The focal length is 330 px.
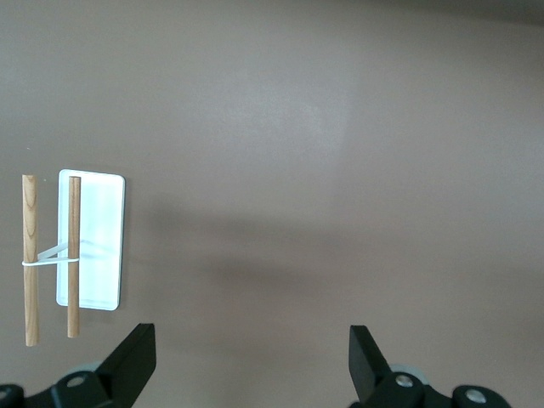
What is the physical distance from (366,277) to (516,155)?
0.329 m

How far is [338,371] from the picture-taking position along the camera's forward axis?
0.608 m

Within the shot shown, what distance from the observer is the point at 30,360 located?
592 mm

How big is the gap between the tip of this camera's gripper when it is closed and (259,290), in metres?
0.426

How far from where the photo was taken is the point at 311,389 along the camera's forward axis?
2.007 feet

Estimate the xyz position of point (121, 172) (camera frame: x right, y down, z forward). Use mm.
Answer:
(-256, -59, 547)

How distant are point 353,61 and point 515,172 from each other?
338 mm

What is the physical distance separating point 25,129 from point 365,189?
573 millimetres

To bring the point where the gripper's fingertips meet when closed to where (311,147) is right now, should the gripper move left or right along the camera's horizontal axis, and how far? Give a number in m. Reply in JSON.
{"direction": "right", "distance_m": 0.072}

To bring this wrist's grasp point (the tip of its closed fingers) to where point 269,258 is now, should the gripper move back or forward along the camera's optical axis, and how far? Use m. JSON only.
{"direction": "forward", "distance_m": 0.410}

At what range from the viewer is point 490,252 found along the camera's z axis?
58.1cm

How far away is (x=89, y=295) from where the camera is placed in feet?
1.868

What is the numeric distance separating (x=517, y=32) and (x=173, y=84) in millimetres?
561

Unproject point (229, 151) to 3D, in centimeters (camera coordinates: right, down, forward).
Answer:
(-7.6, -9.3, 54.6)

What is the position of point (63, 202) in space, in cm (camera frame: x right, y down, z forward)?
(-35.3, -0.8, 54.6)

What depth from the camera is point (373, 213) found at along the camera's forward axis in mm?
567

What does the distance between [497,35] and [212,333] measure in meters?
0.696

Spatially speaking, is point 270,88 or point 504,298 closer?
point 270,88

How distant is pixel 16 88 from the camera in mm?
525

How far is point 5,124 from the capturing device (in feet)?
1.746

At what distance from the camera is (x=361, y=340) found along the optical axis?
13.2 centimetres

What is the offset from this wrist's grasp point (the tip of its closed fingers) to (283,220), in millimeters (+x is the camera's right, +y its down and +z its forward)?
(25, -40, 401)

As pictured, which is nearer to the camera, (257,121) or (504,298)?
(257,121)

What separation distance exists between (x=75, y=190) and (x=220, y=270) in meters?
0.257
